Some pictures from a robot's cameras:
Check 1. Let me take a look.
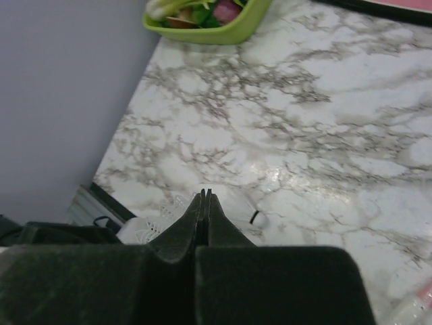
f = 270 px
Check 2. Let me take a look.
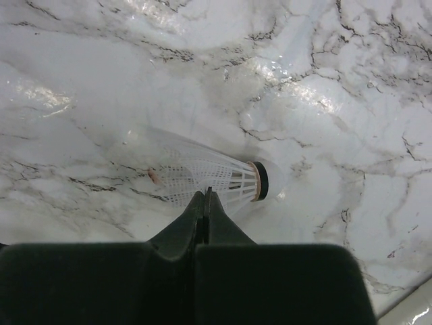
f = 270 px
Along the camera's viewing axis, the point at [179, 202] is 7.6 inches out.
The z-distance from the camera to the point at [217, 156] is 7.2 inches.
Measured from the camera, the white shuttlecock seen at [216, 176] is 7.2 inches away.
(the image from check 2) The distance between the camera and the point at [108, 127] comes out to 6.6 inches.
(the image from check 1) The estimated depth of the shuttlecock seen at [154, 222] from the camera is 23.0 inches.
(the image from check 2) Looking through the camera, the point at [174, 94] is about 6.6 inches away.
